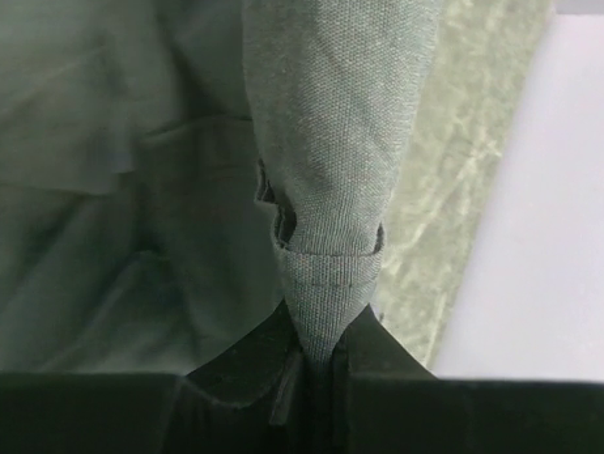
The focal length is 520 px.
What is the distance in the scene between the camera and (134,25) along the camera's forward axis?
0.638 feet

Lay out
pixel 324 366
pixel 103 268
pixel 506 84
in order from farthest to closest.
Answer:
pixel 506 84 → pixel 103 268 → pixel 324 366

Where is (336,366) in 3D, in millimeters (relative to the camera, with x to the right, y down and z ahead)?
(6, 22, 81)

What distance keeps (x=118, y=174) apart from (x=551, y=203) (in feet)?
1.804

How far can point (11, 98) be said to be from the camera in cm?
16.7

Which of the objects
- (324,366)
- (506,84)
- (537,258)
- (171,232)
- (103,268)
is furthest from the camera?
(537,258)

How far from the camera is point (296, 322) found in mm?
101

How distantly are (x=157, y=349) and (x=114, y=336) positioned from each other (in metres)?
0.023

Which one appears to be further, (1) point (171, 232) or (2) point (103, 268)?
(1) point (171, 232)

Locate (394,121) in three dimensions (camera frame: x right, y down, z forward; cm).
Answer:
(1.8, -2.0, 9.6)

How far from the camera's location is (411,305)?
50.1 cm

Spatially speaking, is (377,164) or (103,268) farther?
(103,268)

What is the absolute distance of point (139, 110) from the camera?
205 millimetres

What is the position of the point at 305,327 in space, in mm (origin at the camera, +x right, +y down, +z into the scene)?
(1, 19, 99)

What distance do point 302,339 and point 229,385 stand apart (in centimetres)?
2.6

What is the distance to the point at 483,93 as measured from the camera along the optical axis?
0.503 m

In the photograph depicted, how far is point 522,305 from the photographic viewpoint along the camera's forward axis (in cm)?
60.4

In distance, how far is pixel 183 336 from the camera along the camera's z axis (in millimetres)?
249

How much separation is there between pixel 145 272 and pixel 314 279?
14.7cm

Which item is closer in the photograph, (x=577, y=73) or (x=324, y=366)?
(x=324, y=366)

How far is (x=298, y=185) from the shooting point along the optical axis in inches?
3.91

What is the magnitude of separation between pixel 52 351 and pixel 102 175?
6.9 cm

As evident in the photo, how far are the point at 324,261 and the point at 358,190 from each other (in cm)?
1.5
